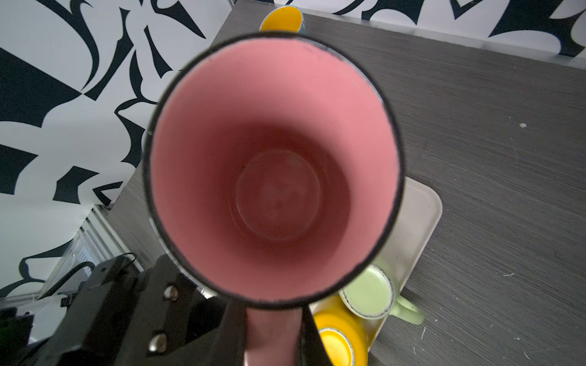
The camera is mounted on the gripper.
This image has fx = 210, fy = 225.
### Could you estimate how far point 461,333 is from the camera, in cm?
I'd say 28.2cm.

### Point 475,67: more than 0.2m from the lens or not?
yes

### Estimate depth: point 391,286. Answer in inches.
9.2in.

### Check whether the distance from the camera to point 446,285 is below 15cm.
no

